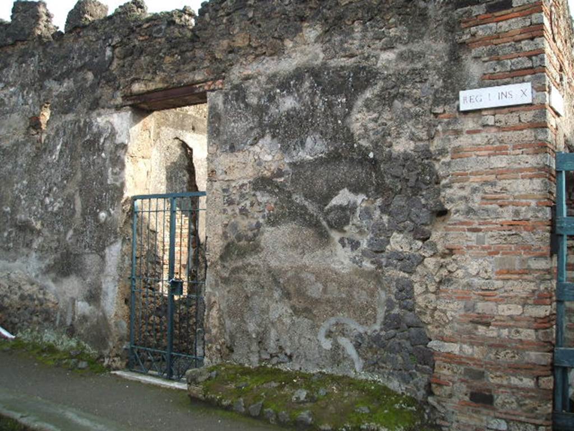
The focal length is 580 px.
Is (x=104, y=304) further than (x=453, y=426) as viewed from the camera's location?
Yes

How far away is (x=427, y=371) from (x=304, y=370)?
1.05 metres

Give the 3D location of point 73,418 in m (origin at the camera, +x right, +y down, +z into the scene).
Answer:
(-1.61, 1.53, 4.39)

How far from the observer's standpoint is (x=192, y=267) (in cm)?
723

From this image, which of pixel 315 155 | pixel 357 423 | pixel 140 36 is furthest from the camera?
pixel 140 36

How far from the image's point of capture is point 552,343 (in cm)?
387

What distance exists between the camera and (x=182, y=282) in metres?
6.00

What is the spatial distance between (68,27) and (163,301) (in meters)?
3.28

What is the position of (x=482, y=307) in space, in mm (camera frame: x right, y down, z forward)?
(1350, 637, 4023)

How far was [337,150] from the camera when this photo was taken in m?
4.72

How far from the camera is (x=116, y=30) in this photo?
6.16m

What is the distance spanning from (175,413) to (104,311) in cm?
185

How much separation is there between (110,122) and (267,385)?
3307mm

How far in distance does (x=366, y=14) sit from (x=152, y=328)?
399 centimetres

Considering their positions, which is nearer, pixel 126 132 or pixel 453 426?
pixel 453 426

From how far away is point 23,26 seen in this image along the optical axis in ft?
23.2

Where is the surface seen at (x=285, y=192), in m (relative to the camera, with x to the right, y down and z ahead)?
(-0.02, -0.20, 4.98)

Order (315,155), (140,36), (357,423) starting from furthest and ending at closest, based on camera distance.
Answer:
(140,36) > (315,155) > (357,423)

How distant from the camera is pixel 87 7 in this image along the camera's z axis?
258 inches

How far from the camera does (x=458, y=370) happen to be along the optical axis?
4.07 metres

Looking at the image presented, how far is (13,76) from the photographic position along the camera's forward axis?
283 inches

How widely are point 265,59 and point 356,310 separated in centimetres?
234
